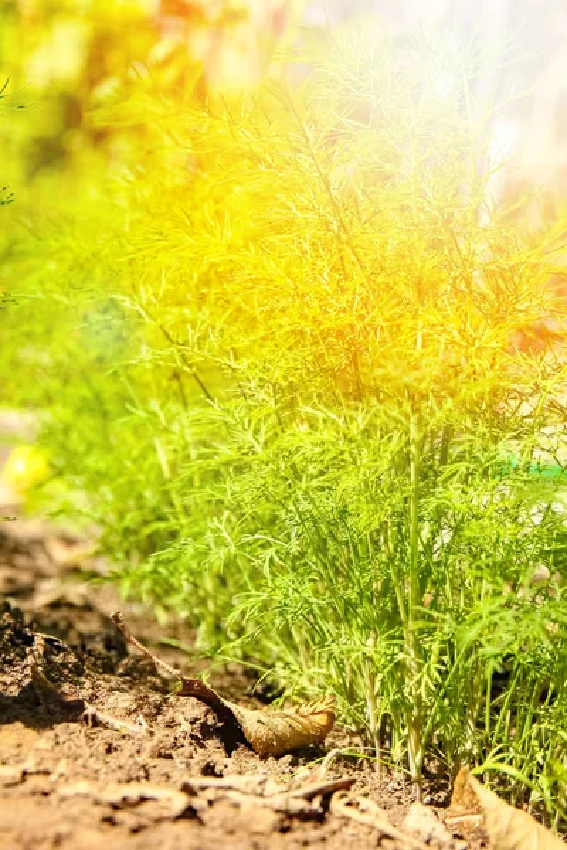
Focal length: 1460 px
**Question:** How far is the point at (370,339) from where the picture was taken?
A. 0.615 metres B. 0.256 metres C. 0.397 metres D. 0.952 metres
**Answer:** A.

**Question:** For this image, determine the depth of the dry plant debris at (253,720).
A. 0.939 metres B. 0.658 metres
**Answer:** B.

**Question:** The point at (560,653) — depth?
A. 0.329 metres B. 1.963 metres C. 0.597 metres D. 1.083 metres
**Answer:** C.

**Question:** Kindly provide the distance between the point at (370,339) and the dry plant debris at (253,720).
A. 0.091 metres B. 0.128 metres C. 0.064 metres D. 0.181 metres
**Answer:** D.

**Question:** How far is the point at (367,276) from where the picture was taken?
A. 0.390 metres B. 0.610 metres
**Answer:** B.

